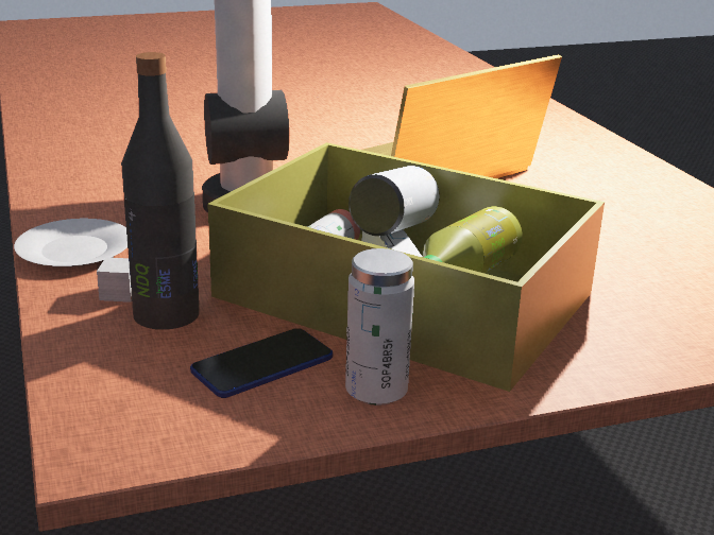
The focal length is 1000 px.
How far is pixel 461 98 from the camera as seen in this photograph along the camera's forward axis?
1408 millimetres

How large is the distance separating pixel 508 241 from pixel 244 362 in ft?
1.105

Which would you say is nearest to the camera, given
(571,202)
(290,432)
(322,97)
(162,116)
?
(290,432)

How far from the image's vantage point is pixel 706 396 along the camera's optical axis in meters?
1.051

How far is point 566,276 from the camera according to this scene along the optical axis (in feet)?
3.628

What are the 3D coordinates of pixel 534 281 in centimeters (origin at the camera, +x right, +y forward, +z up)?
(17.7, 100.3, -1.4)

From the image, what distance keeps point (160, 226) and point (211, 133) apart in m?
0.309

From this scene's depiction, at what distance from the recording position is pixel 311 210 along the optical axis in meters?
1.335

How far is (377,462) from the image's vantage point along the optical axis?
941mm

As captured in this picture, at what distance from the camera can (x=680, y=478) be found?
7.729 ft

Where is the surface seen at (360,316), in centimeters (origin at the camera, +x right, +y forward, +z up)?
(0.3, 94.7, -4.7)

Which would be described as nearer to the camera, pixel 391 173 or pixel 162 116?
pixel 162 116

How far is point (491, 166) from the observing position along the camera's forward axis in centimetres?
154.0

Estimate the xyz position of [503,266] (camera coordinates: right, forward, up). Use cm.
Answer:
(18.4, 126.5, 0.1)

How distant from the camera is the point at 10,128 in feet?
5.677

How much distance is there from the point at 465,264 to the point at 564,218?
18.7 centimetres

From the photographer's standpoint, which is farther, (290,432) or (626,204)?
(626,204)

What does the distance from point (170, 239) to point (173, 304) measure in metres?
0.079

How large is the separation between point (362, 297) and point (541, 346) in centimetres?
25.0

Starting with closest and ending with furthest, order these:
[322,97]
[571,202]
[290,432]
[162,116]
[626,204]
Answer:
[290,432]
[162,116]
[571,202]
[626,204]
[322,97]

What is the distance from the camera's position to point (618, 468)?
2380 millimetres

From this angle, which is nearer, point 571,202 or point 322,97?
point 571,202

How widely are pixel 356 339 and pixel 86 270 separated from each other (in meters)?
0.444
